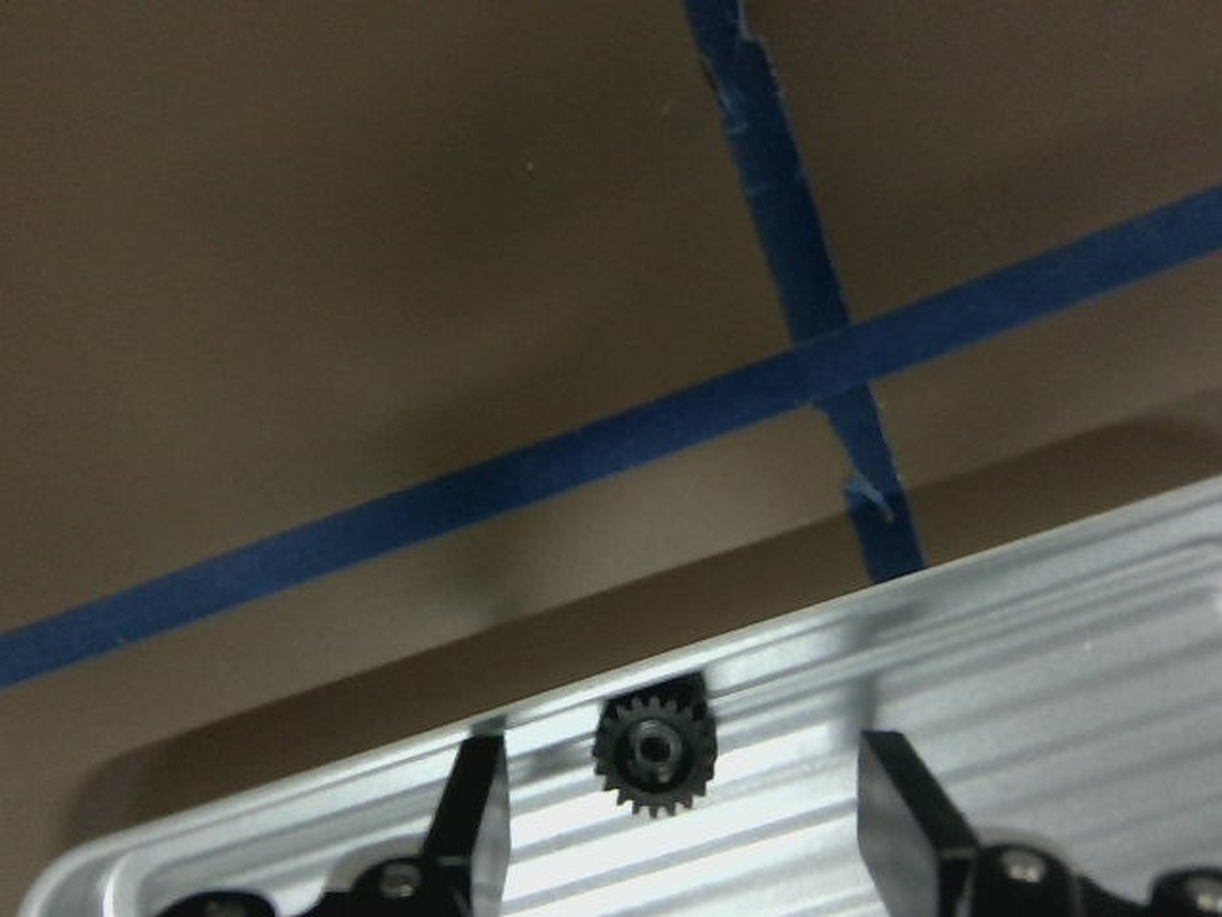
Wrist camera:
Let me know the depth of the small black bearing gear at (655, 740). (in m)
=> 0.154 meters.
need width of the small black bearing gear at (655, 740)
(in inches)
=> 0.8 inches.
